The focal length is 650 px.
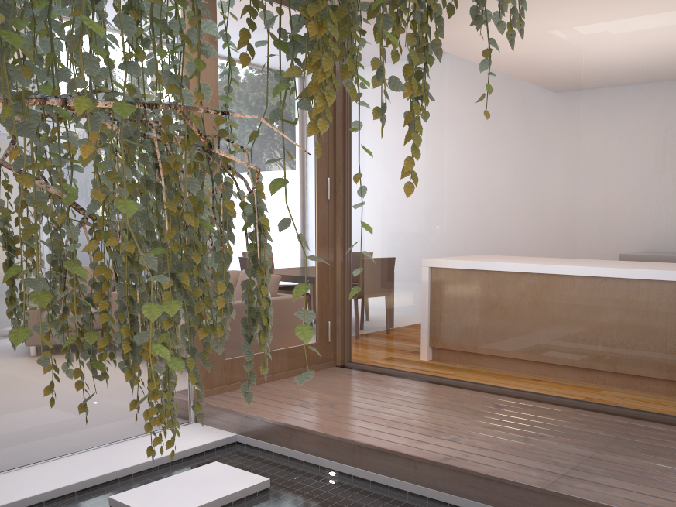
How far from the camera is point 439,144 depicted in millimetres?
4149

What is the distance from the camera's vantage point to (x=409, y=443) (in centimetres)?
302

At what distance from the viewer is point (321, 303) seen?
185 inches

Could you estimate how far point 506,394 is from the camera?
387cm

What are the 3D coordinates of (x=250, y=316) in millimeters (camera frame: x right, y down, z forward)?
(-159, 123, 1324)

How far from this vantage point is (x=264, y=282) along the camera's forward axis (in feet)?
4.22

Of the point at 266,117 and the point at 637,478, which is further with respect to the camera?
the point at 266,117

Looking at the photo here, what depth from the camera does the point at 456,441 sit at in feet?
9.85

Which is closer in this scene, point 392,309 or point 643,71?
point 643,71

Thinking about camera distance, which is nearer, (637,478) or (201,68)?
(201,68)

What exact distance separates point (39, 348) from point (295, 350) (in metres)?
1.50

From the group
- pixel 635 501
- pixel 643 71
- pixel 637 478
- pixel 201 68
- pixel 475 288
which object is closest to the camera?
pixel 201 68

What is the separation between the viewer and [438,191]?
4.16 m

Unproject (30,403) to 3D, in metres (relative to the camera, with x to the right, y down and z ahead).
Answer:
(-1.39, 0.72, 3.52)

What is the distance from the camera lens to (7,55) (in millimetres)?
586

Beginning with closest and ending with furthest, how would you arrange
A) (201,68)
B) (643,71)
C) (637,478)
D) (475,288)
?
(201,68) < (637,478) < (643,71) < (475,288)

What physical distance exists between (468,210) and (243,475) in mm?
1948

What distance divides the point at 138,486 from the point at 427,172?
2.34 metres

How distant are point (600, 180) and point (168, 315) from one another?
9.08 ft

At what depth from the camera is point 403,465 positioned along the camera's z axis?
292cm

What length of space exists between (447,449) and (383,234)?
1.92 m

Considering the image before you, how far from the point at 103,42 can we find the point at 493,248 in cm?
329

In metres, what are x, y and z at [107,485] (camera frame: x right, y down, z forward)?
(-1.02, 1.08, 3.31)
